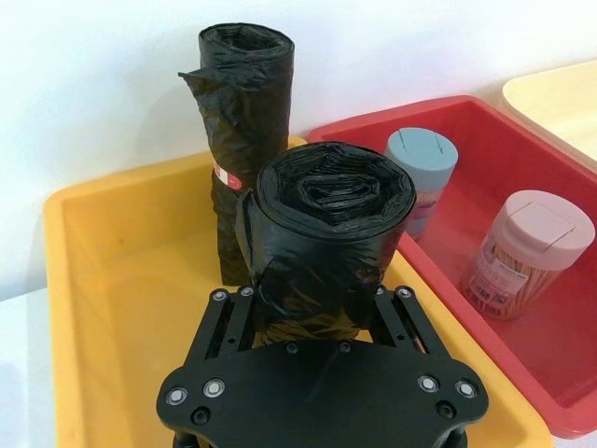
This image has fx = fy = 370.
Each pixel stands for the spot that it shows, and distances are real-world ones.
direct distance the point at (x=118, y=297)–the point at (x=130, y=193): 7cm.
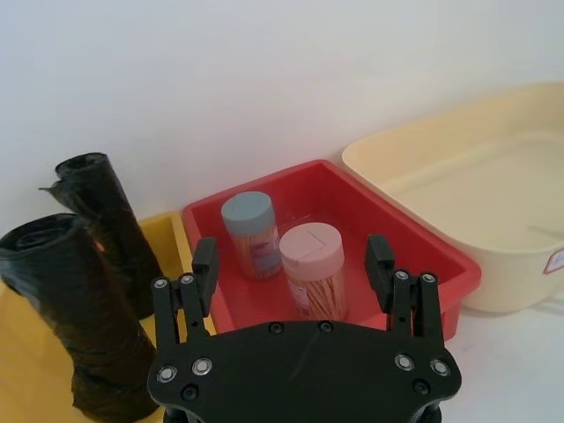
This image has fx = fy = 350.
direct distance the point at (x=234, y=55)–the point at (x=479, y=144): 39cm.
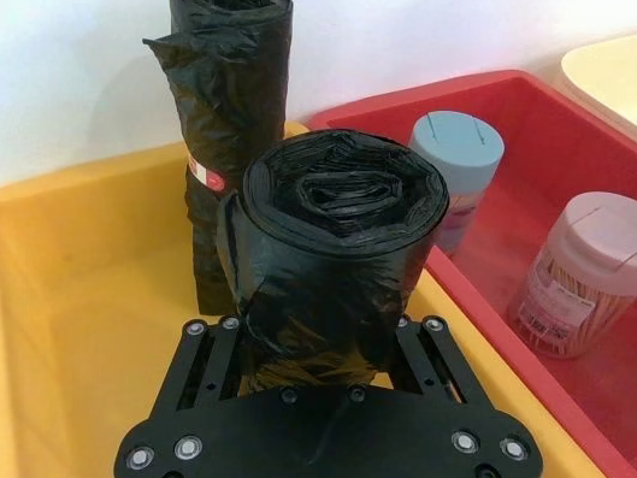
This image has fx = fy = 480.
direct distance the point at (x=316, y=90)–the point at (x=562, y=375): 21cm.
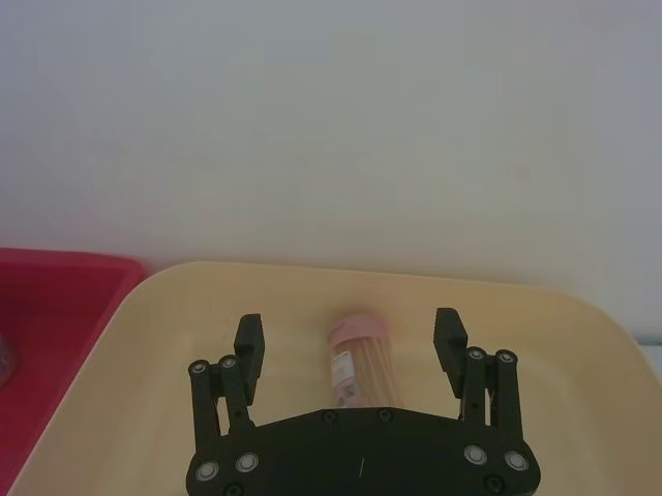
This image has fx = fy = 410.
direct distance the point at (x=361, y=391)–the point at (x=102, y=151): 24cm.
